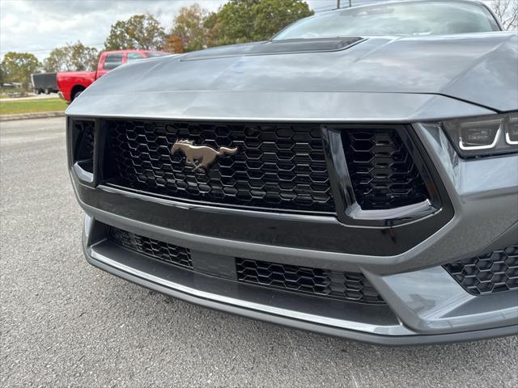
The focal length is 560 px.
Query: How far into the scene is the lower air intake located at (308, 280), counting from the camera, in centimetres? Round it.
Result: around 185cm
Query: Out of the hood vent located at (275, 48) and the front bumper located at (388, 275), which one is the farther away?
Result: the hood vent
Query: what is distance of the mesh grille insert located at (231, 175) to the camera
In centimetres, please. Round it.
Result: around 181cm
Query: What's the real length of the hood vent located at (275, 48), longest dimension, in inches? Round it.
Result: around 27in
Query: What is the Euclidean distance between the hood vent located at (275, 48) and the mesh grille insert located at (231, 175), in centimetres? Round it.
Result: around 59cm
